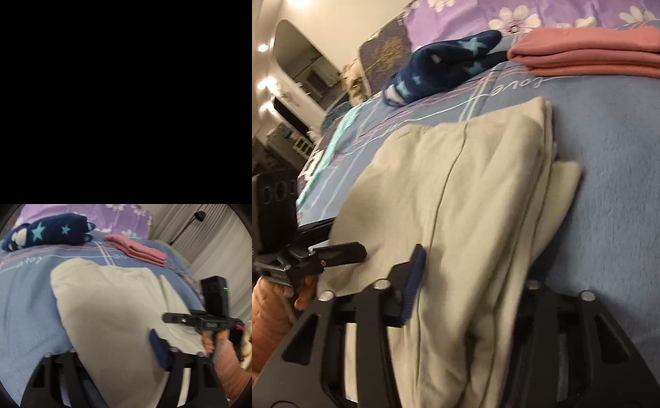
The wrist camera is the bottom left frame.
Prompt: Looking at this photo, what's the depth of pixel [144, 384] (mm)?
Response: ~77 millimetres

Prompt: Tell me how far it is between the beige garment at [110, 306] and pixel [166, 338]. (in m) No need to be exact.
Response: ~0.09 metres

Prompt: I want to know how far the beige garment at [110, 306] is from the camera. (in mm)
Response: ~113 millimetres

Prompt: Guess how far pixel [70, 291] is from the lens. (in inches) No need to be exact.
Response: ~4 inches

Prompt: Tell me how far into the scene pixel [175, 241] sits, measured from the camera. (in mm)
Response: ~919 millimetres

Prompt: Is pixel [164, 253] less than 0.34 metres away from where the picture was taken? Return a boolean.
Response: false

